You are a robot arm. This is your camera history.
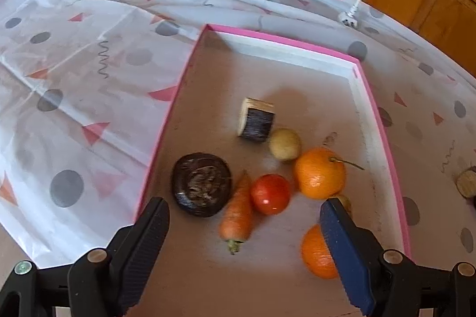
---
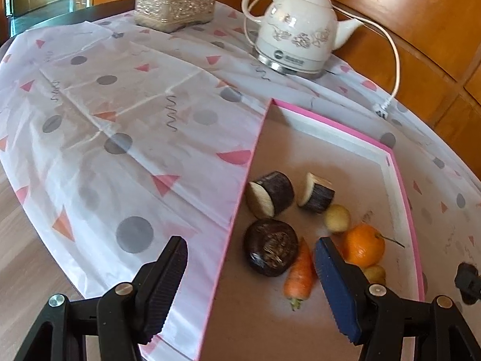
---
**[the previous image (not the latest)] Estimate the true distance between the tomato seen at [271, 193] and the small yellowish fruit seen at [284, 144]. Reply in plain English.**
Roughly 4.8 centimeters in a straight line.

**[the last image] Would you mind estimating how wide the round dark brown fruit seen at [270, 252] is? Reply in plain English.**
Looks like 4.3 centimeters.

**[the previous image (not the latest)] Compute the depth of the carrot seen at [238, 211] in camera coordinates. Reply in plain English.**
Somewhere near 17.0 centimeters.

